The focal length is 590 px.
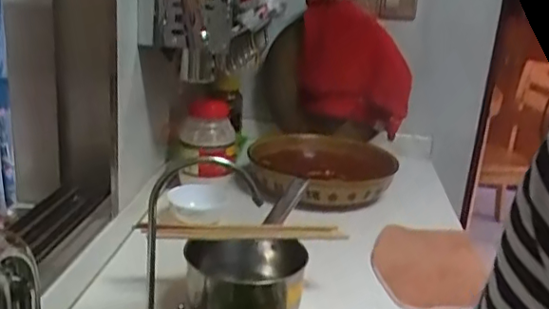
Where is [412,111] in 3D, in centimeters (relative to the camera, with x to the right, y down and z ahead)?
(32.0, -9.9, 137.6)

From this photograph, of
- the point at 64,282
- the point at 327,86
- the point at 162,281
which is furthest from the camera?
the point at 327,86

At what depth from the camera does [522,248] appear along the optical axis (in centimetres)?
29.9

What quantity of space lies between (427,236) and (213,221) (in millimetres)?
386

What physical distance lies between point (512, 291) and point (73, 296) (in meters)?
0.64

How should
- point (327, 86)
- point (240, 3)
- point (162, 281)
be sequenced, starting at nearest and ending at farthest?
1. point (162, 281)
2. point (240, 3)
3. point (327, 86)

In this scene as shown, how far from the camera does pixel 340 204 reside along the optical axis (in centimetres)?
115.0

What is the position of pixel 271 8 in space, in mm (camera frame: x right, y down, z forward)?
(-8, -347, 1401)

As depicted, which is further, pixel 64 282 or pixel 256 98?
pixel 256 98

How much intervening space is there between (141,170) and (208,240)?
304 millimetres

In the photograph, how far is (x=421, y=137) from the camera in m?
1.41

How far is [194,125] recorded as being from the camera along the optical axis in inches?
43.27

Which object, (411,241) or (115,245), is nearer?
(115,245)

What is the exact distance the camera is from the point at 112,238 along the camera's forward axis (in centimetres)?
91.0

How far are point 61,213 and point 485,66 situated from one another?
110.4 cm

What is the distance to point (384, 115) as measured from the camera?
137.1 cm

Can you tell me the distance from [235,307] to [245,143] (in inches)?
27.62

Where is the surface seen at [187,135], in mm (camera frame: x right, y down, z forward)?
(-161, -35, 1086)

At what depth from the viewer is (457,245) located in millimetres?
1023

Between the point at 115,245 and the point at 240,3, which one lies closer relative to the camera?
the point at 115,245

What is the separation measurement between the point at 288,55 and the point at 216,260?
71.2 centimetres

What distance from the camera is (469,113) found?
4.887 ft

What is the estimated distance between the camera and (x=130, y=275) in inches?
35.08
